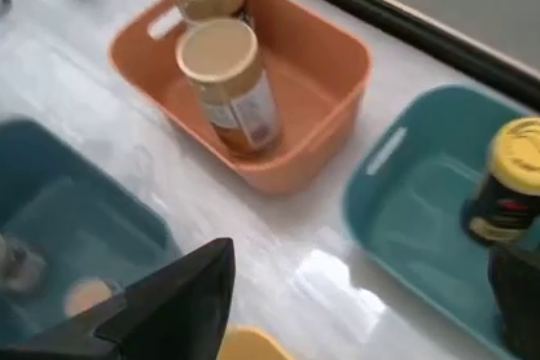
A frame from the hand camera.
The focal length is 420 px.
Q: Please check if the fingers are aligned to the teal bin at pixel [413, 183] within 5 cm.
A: no
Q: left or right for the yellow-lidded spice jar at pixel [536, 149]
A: right
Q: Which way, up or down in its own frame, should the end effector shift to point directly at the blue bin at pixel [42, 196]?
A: down
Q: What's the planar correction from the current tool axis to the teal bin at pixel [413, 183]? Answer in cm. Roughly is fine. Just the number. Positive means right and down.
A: [7, 7]
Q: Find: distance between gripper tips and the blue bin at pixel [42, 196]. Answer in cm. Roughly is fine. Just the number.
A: 38
